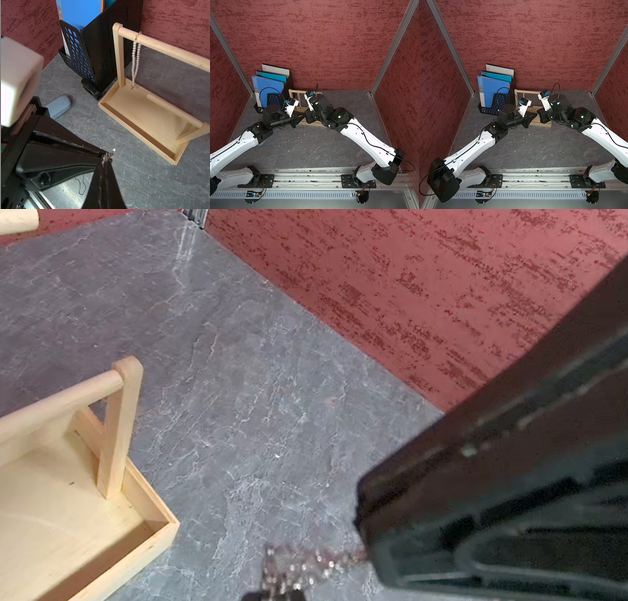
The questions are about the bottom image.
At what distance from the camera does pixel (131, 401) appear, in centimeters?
32.4 cm
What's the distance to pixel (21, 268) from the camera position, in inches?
20.4 in
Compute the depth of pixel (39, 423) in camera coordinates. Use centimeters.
25.8 cm
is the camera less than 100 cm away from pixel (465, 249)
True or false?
True
